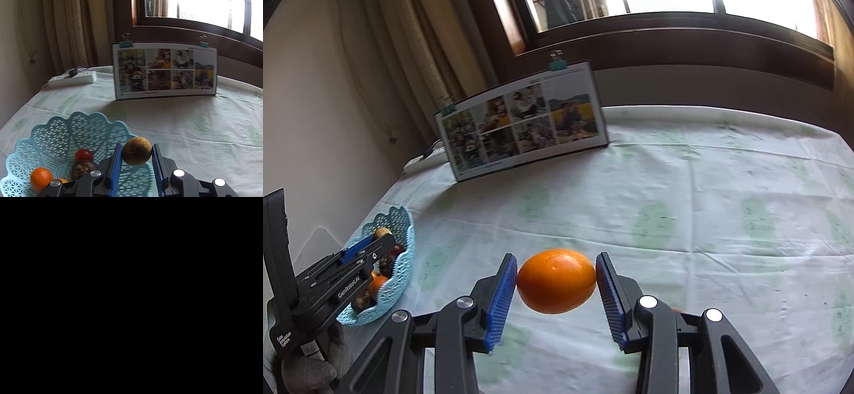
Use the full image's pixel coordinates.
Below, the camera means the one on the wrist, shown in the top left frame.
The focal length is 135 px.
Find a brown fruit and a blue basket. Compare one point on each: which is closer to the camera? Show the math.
Brown fruit: at (136, 150), depth ≈ 11.2 cm
Blue basket: at (54, 133), depth ≈ 20.1 cm
Comparison: 11.2 < 20.1
Closer to the camera: brown fruit
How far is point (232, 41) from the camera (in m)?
0.517
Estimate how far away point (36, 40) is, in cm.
52.2
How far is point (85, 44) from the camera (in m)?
0.616
